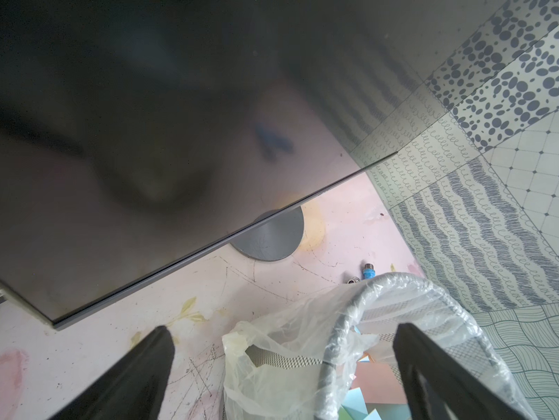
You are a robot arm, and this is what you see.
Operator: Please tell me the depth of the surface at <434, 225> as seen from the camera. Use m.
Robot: 0.719 m.
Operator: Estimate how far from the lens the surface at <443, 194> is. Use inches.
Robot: 26.8 in.
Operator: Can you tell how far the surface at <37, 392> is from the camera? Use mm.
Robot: 266 mm.
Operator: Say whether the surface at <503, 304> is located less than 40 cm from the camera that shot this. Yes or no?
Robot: No.
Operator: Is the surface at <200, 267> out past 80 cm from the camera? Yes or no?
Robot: No.
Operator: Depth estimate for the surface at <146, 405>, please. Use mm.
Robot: 83 mm.
